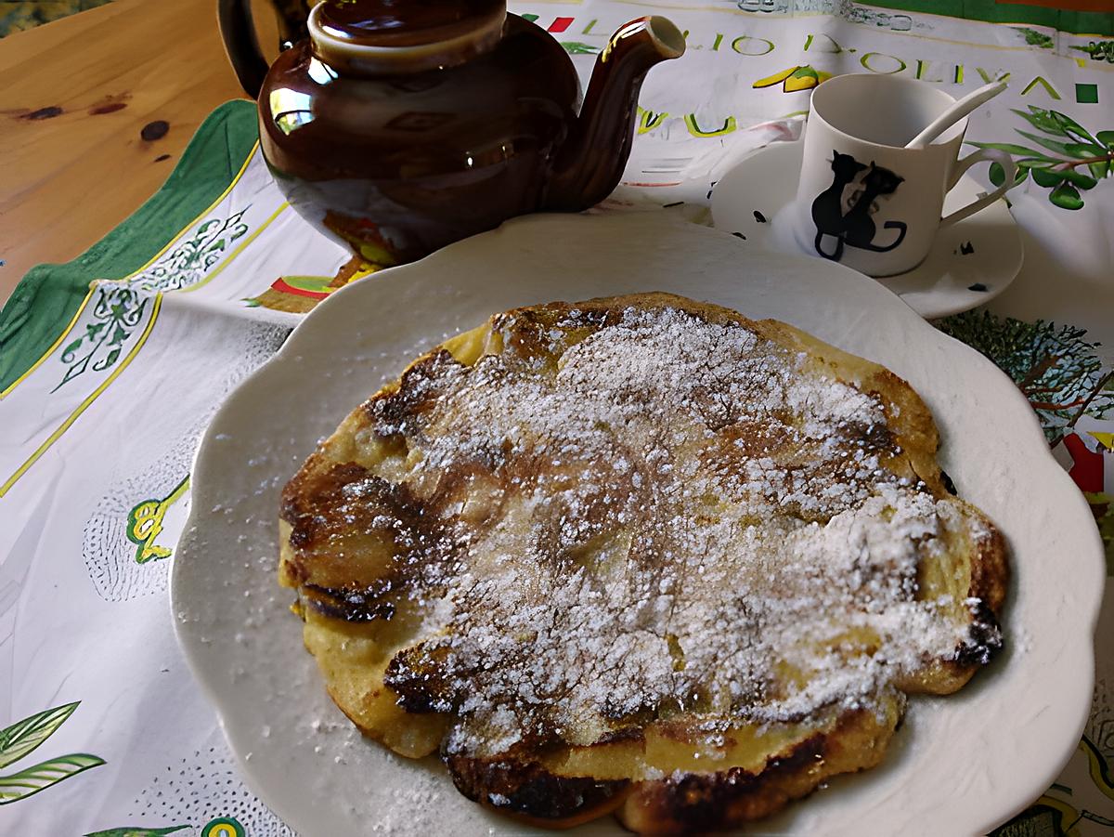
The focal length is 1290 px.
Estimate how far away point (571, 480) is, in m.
0.393
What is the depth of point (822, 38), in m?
0.637
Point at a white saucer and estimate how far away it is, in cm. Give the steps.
Position in the image: (919, 286)
Edges: (717, 186), (1015, 273)
Span in the image = sqrt((1015 - 717)^2 + (273 - 186)^2) = 310 px
Real span: about 11.8 cm
Distance = focal length * real span / span in the image = 1290 * 11.8 / 310 = 49.1 cm
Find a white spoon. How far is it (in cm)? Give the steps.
Position in the image: (956, 113)
Edges: (906, 147), (1003, 82)
Span in the image = sqrt((1003 - 906)^2 + (147 - 82)^2) = 117 px
Real span: about 4.1 cm
Distance = focal length * real span / span in the image = 1290 * 4.1 / 117 = 45.2 cm
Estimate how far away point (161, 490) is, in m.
0.448
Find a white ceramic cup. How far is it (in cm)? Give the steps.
Position in the image: (880, 174)
Edges: (853, 268), (907, 78)
Span in the image = sqrt((907 - 853)^2 + (268 - 78)^2) = 198 px
Real span: about 7.2 cm
Distance = focal length * real span / span in the image = 1290 * 7.2 / 198 = 46.9 cm
